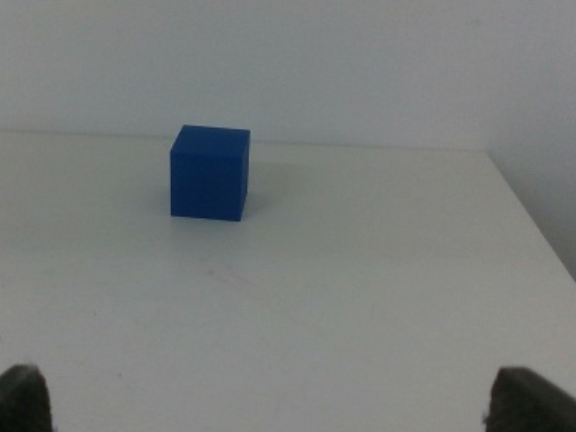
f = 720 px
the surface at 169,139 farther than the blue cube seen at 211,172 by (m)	0.138
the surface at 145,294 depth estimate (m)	0.424
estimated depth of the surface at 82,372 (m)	0.359
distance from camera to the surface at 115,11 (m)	0.584
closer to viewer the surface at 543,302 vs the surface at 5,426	surface at 5,426
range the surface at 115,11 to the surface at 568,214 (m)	0.447
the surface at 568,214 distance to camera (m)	0.694
